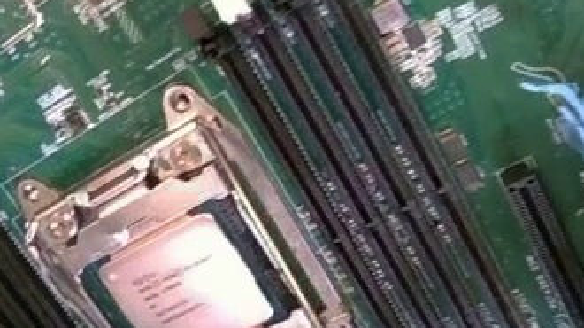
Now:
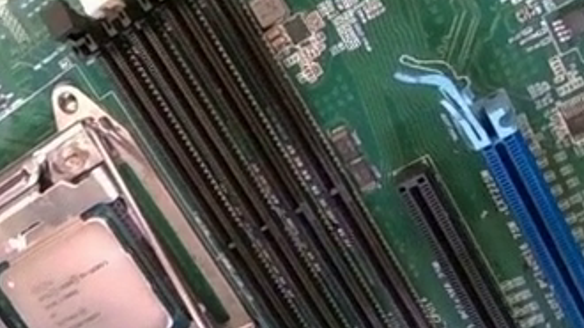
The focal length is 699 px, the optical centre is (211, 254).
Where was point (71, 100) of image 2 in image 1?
[182, 99]
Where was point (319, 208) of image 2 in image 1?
[422, 205]
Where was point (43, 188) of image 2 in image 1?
[151, 185]
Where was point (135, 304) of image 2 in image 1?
[236, 295]
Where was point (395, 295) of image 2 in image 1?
[492, 286]
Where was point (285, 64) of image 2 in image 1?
[399, 69]
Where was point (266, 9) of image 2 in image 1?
[386, 17]
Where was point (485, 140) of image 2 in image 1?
out of view
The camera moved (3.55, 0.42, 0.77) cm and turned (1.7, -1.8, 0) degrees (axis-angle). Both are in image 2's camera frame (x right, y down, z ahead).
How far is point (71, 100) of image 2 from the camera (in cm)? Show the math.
In image 1: (182, 99)
Lens distortion: small
With the camera's turn undone = (182, 99) rotated by (-1.7, 1.8, 0) degrees = (204, 121)
Disparity in x = 204 − 71 = 133 px
Pixels from centre = 204 − 211 = -7 px
Depth = (focal length × move right − pixels from centre × move ahead) ÷ disparity = (699 × 3.55 − (-7) × 0.77) ÷ 133 = (2481.45 − (-5.39)) ÷ 133 = 2486.84 ÷ 133 = 18.7 cm
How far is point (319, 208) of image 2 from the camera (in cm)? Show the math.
In image 1: (422, 205)
Lens distortion: small
With the camera's turn undone = (422, 205) rotated by (-1.7, 1.8, 0) degrees = (446, 225)
Disparity in x = 446 − 319 = 127 px
Pixels from centre = 446 − 211 = 235 px
Depth = (focal length × move right − pixels from centre × move ahead) ÷ disparity = (699 × 3.55 − 235 × 0.77) ÷ 127 = (2481.45 − 180.95) ÷ 127 = 2300.5 ÷ 127 = 18.1 cm
